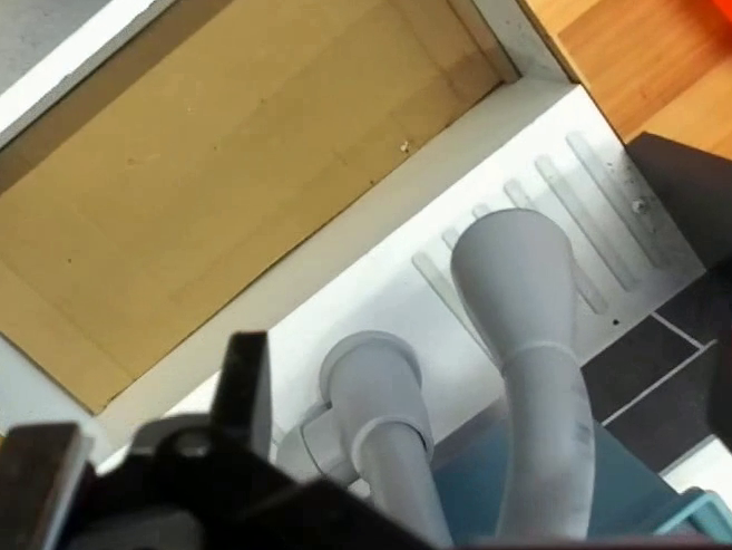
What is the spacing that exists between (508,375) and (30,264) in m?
0.348

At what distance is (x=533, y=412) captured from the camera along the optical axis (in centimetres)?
20.6

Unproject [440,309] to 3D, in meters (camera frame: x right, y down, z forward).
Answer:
(0.037, 0.017, 0.404)

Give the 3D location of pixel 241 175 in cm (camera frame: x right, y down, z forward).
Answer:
(-7.2, -5.8, 47.4)

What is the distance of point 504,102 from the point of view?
443 mm

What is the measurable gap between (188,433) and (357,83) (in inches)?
14.76

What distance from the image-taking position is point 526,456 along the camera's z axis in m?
0.199

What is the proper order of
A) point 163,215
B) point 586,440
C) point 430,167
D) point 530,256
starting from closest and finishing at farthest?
point 586,440, point 530,256, point 430,167, point 163,215

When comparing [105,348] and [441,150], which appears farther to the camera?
[105,348]

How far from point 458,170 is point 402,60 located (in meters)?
0.099

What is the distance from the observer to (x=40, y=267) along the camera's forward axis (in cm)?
47.5

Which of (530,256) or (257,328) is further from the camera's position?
(257,328)

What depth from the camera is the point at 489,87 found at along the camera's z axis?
473 mm

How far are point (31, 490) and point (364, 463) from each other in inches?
9.16

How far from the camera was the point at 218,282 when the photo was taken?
49.2cm

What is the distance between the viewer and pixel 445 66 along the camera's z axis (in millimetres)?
467

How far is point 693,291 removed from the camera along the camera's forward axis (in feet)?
1.320

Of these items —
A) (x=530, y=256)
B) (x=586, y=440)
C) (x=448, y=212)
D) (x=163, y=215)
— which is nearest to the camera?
(x=586, y=440)

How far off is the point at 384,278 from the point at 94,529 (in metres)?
0.298

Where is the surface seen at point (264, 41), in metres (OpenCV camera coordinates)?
(-0.056, -0.129, 0.451)

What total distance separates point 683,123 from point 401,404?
0.187 metres

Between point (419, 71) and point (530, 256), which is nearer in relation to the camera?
point (530, 256)

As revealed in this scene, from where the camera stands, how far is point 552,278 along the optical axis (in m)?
0.225
